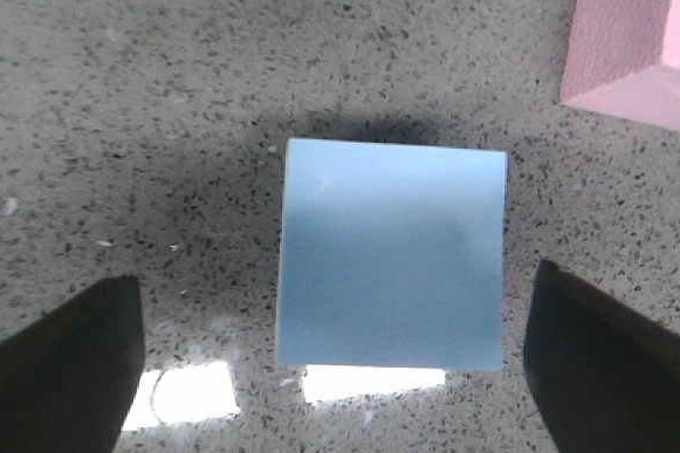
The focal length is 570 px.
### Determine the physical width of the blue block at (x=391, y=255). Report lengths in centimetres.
6.0 centimetres

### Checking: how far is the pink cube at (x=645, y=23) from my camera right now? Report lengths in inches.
7.0 inches

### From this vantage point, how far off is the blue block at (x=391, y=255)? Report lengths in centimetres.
15.4 centimetres

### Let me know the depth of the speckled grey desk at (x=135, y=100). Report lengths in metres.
0.210 metres

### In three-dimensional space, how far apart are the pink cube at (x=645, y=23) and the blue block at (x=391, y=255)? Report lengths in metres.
0.108 metres

